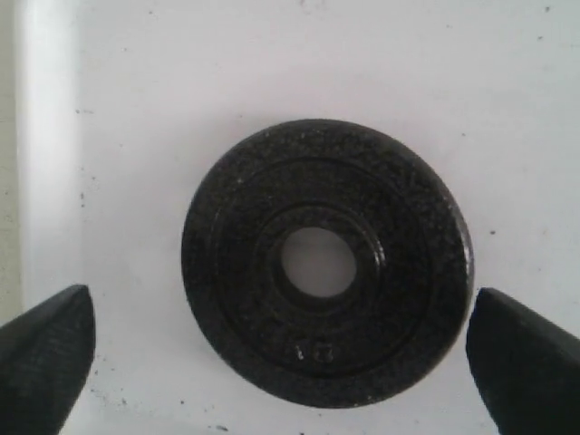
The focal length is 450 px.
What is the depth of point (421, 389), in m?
0.144
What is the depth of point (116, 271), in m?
0.168
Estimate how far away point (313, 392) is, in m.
0.141
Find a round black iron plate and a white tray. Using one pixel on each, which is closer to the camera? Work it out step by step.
Round black iron plate: pixel (349, 349), depth ≈ 13.5 cm
White tray: pixel (140, 90), depth ≈ 15.7 cm
Comparison: 13.5 < 15.7
Closer to the camera: round black iron plate
